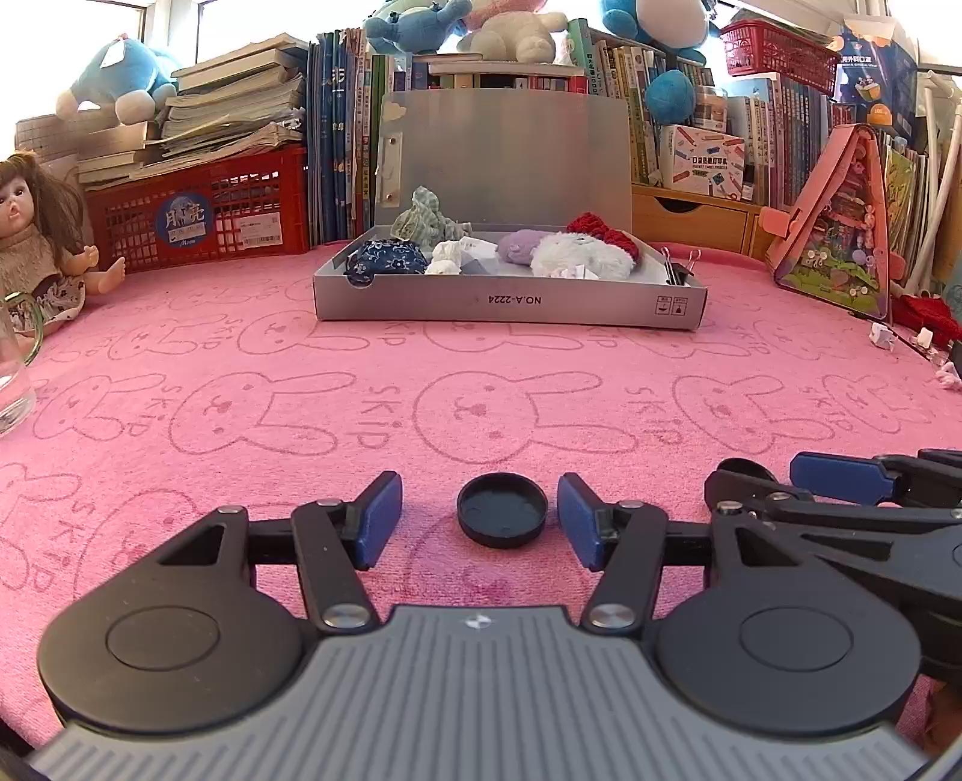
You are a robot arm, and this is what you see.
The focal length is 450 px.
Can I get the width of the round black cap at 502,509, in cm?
3.3 cm.
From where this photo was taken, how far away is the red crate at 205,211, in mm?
491 mm.
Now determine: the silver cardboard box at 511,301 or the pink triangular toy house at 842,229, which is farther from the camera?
The pink triangular toy house.
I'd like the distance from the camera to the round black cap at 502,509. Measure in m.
0.156 m.
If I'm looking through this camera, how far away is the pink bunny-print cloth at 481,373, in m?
0.257 m.
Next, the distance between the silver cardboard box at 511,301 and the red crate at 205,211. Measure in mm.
462 mm.
